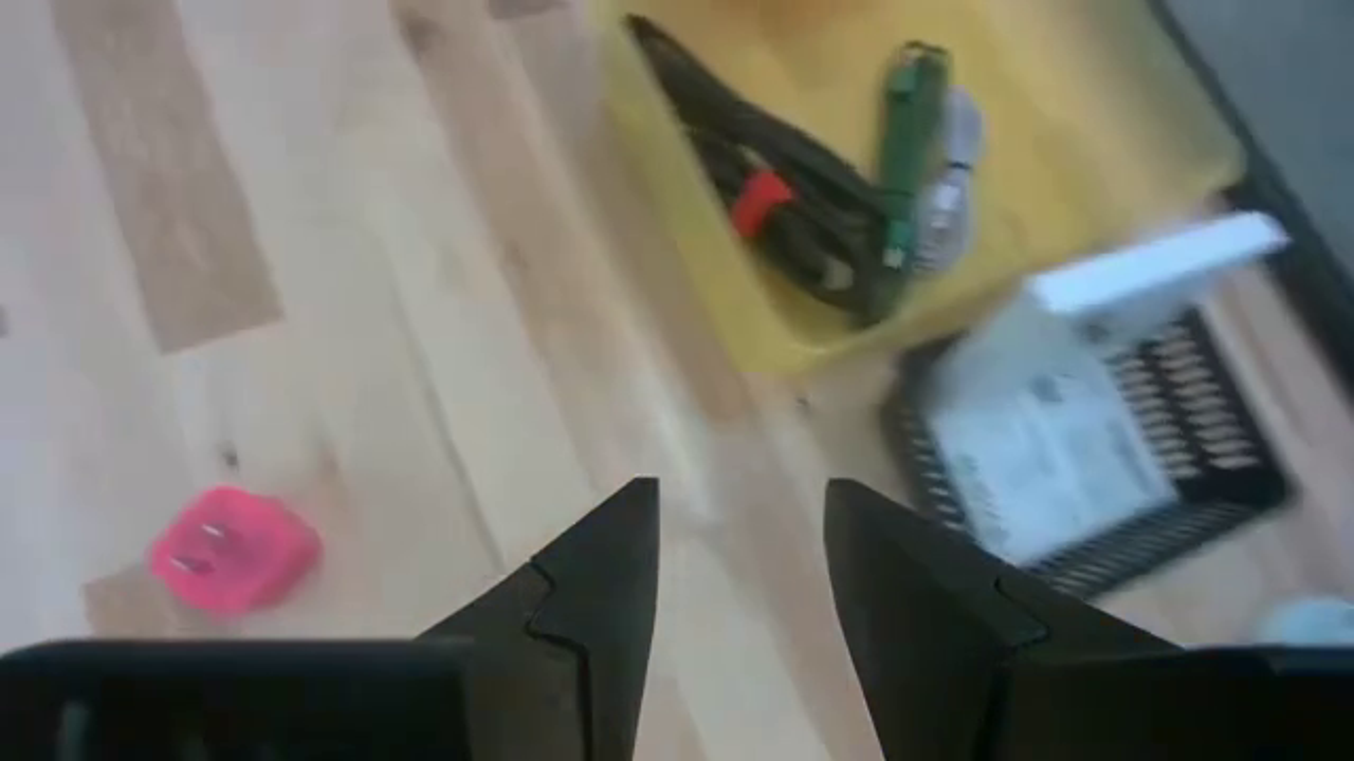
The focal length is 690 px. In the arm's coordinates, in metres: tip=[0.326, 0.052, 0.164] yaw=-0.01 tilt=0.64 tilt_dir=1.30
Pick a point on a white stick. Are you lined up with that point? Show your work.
White stick: pixel (950, 153)
Where the gripper would land, going straight down: (622, 540)
Offset right in the picture ≈ 0.161 m
Offset up in the picture ≈ 0.193 m
Picture right, in the arm's axes = (cos(yaw), sin(yaw)) = (cos(-0.01), sin(-0.01)) = (1.000, -0.010)
Picture up, in the arm's axes = (-sin(yaw), cos(yaw)) = (0.010, 1.000)
Move = offset right × picture right + offset up × picture up = 0.161 × (1.000, -0.010) + 0.193 × (0.010, 1.000) = (0.163, 0.191) m
Target = tip + move = (0.326, 0.052) + (0.163, 0.191) = (0.489, 0.243) m
Length of the move = √(0.163² + 0.191²) = 0.251 m
Lined up (within 0.02 m)? 0.251 ≥ 0.02, so no
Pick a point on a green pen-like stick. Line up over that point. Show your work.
Green pen-like stick: pixel (910, 119)
Where the gripper would land, going straight down: (622, 540)
Offset right in the picture ≈ 0.143 m
Offset up in the picture ≈ 0.212 m
Picture right, in the arm's axes = (cos(yaw), sin(yaw)) = (cos(-0.01), sin(-0.01)) = (1.000, -0.010)
Picture up, in the arm's axes = (-sin(yaw), cos(yaw)) = (0.010, 1.000)
Move = offset right × picture right + offset up × picture up = 0.143 × (1.000, -0.010) + 0.212 × (0.010, 1.000) = (0.145, 0.211) m
Target = tip + move = (0.326, 0.052) + (0.145, 0.211) = (0.471, 0.263) m
Length of the move = √(0.145² + 0.211²) = 0.256 m
Already lined up (within 0.02 m)? 0.256 ≥ 0.02, so no
